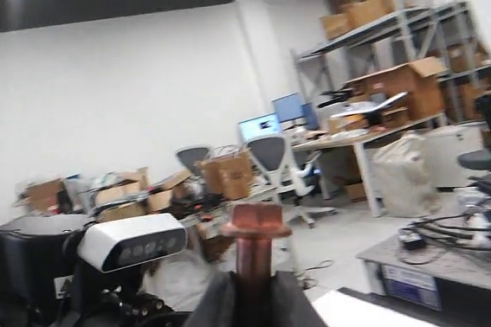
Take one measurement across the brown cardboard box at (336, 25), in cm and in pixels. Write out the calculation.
Real span ≈ 24.8 cm
Endpoints: (323, 29), (348, 22)
Span in the image = √((348 − 323)² + (29 − 22)²) = 26 px
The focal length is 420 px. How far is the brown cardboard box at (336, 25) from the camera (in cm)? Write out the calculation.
Depth = focal length × real span / span in the image = 420 × 24.8 / 26 = 400.6 cm
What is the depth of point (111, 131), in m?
3.632
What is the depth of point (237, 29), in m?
4.160
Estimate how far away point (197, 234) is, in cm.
276.4
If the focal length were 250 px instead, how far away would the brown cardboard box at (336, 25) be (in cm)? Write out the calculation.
Depth = focal length × real span / span in the image = 250 × 24.8 / 26 = 238.5 cm
